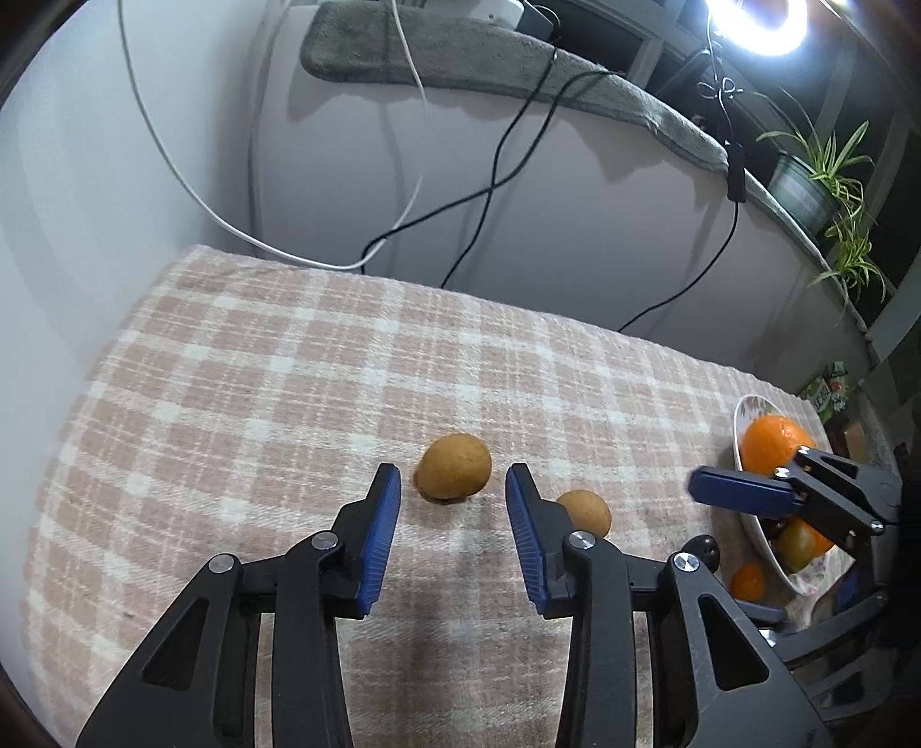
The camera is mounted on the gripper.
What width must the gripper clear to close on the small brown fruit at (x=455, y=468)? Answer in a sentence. In reality, the small brown fruit at (x=455, y=468) is 3.1 centimeters wide.
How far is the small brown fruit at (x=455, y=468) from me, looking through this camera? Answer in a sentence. The small brown fruit at (x=455, y=468) lies at roughly 13.3 centimeters from the camera.
